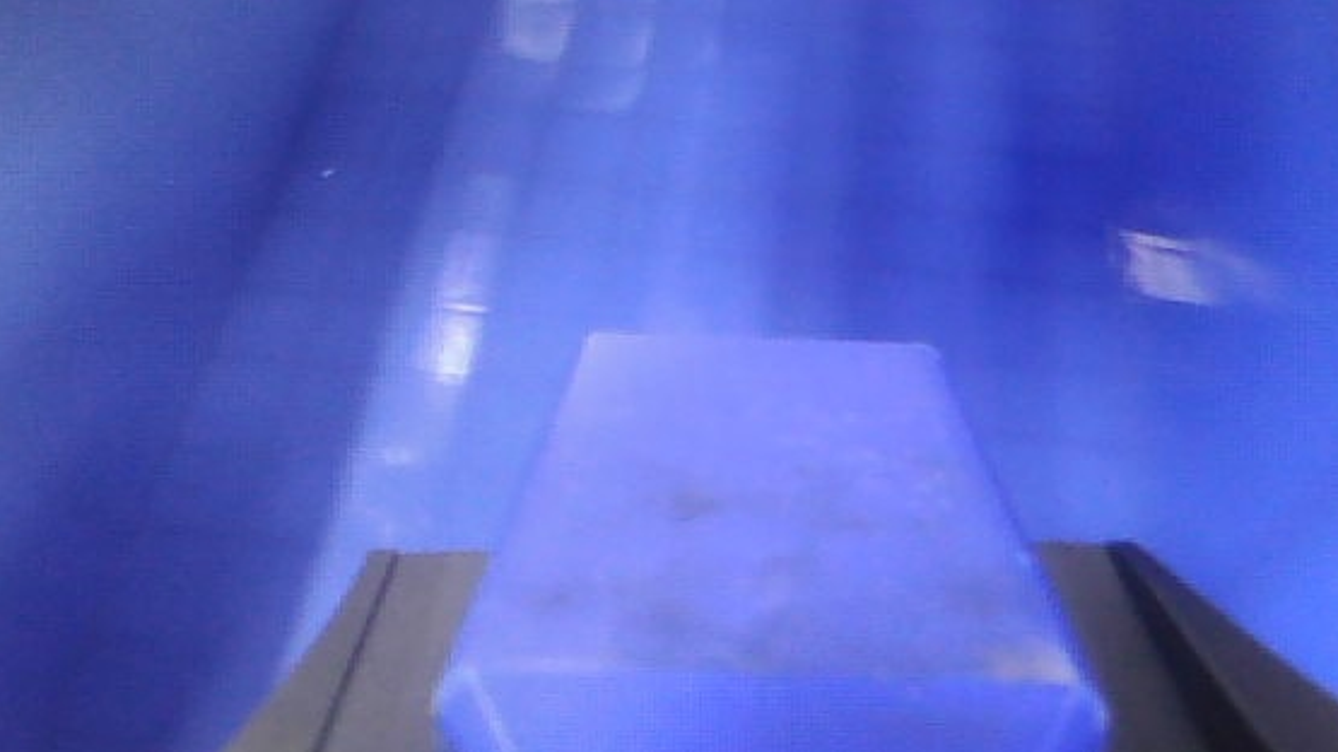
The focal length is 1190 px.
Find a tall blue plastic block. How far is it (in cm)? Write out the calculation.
Position in the image: (765, 680)
Opposite edges: (464, 629), (1061, 629)
Apparent size = 1061 - 464 = 597 px
Real size ≈ 3.8 cm
Depth = focal length · real size / apparent size = 1190 · 3.8 / 597 = 7.6 cm
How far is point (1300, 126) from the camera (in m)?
0.305
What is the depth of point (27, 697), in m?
0.320
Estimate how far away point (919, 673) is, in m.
0.072
